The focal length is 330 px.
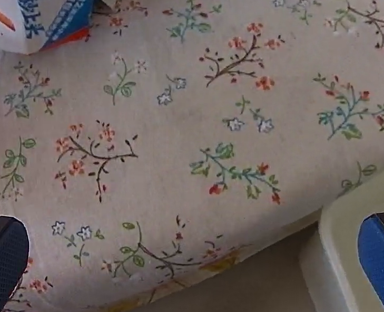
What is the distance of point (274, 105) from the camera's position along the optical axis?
224 mm

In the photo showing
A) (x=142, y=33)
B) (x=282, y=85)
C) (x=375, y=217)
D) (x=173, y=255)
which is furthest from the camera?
(x=142, y=33)

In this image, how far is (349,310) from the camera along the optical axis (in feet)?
0.735

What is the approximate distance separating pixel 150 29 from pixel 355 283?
9.03 inches

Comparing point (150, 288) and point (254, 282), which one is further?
point (254, 282)

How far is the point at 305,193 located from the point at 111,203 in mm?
110

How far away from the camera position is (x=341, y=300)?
23.5 centimetres

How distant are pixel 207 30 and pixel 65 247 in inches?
6.61

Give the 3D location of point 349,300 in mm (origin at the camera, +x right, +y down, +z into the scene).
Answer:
(102, 99, 224)

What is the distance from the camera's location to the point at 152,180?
21.8 cm

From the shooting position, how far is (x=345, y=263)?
236 millimetres

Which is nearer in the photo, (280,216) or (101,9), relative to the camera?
(280,216)

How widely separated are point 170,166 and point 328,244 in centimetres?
11.8

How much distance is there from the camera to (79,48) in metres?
0.258

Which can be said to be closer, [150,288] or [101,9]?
[150,288]

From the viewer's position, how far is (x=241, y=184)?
0.689 ft

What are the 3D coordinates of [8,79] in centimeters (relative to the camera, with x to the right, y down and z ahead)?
(-13.8, -5.4, 25.7)

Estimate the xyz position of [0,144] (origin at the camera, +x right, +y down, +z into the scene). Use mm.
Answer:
(-132, -4, 239)

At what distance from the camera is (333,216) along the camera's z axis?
0.243 metres

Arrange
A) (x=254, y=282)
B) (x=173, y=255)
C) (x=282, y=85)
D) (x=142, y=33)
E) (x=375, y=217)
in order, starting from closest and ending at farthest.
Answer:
(x=375, y=217) → (x=173, y=255) → (x=282, y=85) → (x=142, y=33) → (x=254, y=282)

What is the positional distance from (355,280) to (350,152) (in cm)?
9.6

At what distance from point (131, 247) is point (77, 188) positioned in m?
0.050

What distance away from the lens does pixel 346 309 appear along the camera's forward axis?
9.05 inches
